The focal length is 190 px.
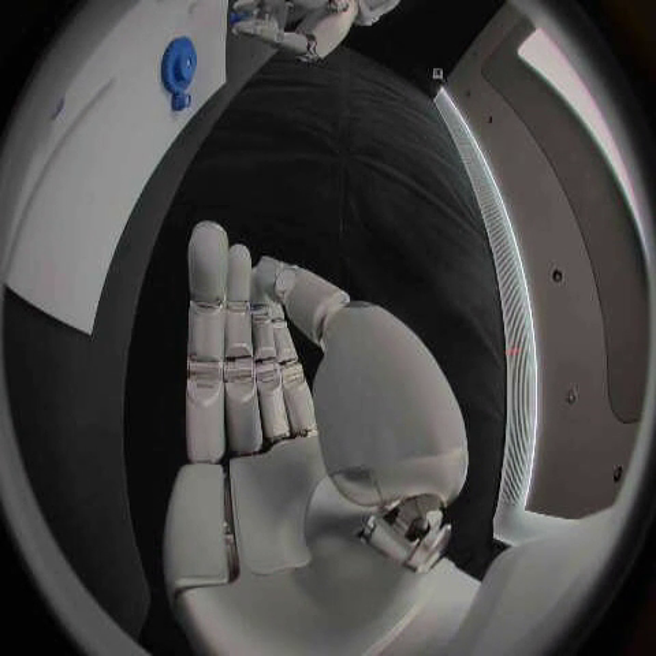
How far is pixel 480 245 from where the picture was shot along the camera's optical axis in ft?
3.403

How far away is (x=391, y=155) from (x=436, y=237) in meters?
0.495

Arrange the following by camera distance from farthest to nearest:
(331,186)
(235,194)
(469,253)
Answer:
(469,253) > (331,186) > (235,194)

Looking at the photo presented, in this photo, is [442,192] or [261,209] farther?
[442,192]

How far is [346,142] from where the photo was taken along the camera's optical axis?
791 mm

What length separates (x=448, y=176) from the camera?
3.586ft

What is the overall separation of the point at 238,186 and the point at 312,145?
0.412 meters

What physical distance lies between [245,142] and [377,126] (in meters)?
0.906

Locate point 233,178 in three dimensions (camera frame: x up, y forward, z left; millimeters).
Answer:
(438, 545, 329)

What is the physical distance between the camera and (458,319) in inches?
31.48

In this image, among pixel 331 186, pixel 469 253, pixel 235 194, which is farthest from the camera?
pixel 469 253

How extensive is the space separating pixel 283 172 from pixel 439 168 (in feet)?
4.157

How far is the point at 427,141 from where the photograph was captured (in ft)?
3.678

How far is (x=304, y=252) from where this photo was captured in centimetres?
61.1

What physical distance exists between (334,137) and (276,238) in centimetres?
62.7

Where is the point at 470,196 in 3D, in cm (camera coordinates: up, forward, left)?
(93.8, 116.7, -133.0)

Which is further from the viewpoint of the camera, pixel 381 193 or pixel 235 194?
pixel 381 193

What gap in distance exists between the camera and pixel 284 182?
0.629m

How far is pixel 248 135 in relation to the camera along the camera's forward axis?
0.597 meters

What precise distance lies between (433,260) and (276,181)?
0.802 metres

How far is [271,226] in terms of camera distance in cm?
58.0

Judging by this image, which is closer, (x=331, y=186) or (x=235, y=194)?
(x=235, y=194)

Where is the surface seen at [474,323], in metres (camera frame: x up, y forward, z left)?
(0.016, 0.836, -0.869)
